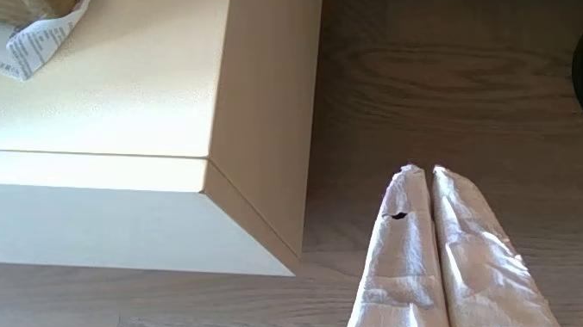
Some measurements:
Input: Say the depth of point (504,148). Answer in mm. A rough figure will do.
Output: 716 mm.
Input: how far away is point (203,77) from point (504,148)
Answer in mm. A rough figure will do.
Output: 516 mm.
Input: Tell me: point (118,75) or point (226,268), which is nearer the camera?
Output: Point (118,75).
